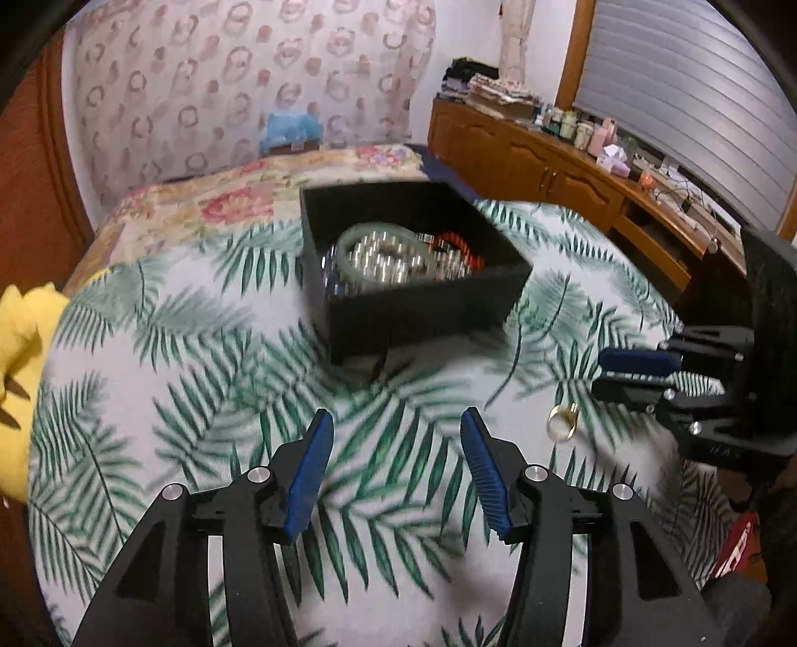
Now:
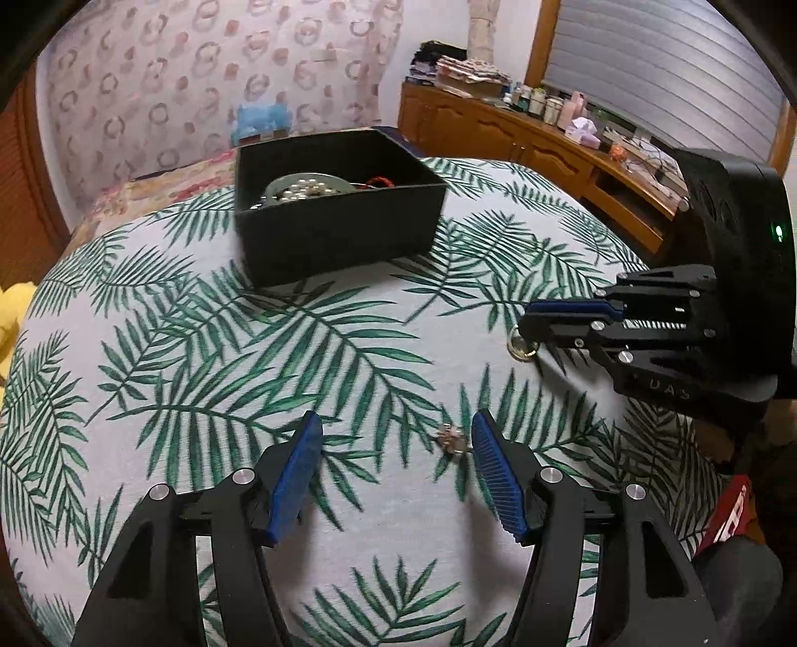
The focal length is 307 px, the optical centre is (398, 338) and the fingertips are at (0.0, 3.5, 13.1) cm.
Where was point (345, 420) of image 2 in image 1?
[436, 507]
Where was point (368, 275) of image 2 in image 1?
[447, 351]
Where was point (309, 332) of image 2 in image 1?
[396, 416]
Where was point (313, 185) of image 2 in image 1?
[384, 239]
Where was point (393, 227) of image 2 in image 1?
[477, 307]
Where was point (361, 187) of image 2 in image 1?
[435, 249]
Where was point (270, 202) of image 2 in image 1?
[347, 268]
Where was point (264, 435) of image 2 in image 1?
[361, 523]
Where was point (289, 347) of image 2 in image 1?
[378, 431]
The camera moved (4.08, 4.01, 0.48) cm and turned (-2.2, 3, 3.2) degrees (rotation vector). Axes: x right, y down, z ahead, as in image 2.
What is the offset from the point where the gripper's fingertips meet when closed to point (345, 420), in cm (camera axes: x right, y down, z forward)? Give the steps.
Match in image 1: (436, 507)
Lens distortion: too large to triangulate
Depth ≈ 13.7 cm
Right of the camera = (x − centre x) × depth / focal length = (345 − 398) × 13.7 / 307 = -2.4 cm
Down from the camera = (y − centre y) × depth / focal length = (420 − 338) × 13.7 / 307 = 3.7 cm
From the fingertips = (right, down, depth) − fingertips = (-2.4, 3.7, 13.7) − (0.0, 3.5, 13.1) = (-2.4, 0.2, 0.6) cm
Between the fingers? maybe
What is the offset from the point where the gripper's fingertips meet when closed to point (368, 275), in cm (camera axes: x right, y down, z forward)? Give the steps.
Match in image 1: (447, 351)
Lens distortion: small
Corrected for the turn = (447, 351) rotated by (2.2, -3, -3.2) degrees = (431, 337)
Shift in x = 431 − 368 = 63 px
Pixels from centre = 431 − 398 = 33 px
Depth = (focal length × move right − pixels from centre × move ahead) / shift = (307 × 4.08 − 33 × 0.48) / 63 = (1252.56 − 15.84) / 63 = 1236.72 / 63 = 19.6 cm
Right of the camera = (x − centre x) × depth / focal length = (368 − 398) × 19.6 / 307 = -1.9 cm
Down from the camera = (y − centre y) × depth / focal length = (275 − 338) × 19.6 / 307 = -4.0 cm
From the fingertips = (right, down, depth) − fingertips = (-1.9, -4.0, 19.6) − (0.0, 3.5, 13.1) = (-1.9, -7.5, 6.5) cm
Between the fingers? no
